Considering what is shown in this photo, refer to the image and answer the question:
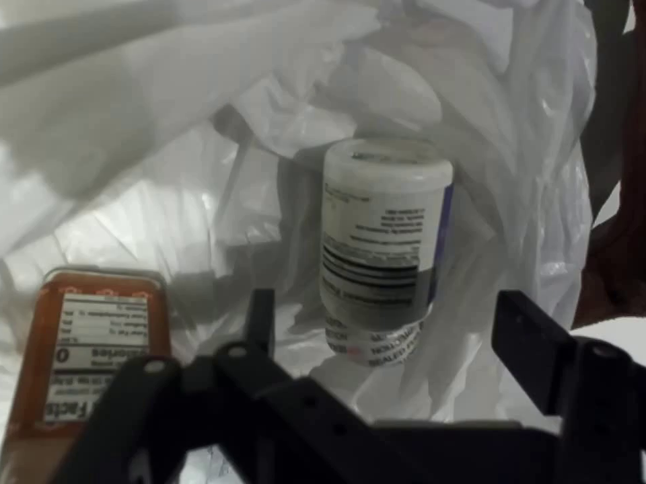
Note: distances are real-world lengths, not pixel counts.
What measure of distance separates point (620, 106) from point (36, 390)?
0.249m

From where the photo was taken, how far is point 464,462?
0.088 m

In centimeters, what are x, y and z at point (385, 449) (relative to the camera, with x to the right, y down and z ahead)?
(1.0, 3.3, 7.9)

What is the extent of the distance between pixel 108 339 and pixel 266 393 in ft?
0.219

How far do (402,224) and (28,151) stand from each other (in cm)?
10.4

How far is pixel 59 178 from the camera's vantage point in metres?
0.112

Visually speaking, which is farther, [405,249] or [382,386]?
[382,386]

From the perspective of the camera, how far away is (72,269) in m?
0.168

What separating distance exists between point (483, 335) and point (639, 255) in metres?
0.083

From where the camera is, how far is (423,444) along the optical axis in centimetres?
9.2

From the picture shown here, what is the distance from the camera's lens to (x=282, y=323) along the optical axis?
207 millimetres

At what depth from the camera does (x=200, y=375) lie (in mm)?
116

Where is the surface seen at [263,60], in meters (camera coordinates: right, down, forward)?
(-0.014, -0.043, 0.115)

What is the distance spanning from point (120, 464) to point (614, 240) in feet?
0.717

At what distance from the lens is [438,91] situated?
14.7 cm

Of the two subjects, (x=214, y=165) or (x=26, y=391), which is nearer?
(x=26, y=391)

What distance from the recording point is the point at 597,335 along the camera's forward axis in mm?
312

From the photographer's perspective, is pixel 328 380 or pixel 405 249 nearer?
pixel 405 249

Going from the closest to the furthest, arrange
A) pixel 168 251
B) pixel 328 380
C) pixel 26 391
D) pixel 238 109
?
pixel 26 391 → pixel 238 109 → pixel 168 251 → pixel 328 380

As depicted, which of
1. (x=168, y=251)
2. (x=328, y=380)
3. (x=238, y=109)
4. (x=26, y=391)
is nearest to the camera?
(x=26, y=391)

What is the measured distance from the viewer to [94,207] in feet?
0.546

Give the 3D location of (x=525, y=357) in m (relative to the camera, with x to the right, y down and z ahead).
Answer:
(0.059, 0.034, 0.147)

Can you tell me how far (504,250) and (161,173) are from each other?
11.9 centimetres
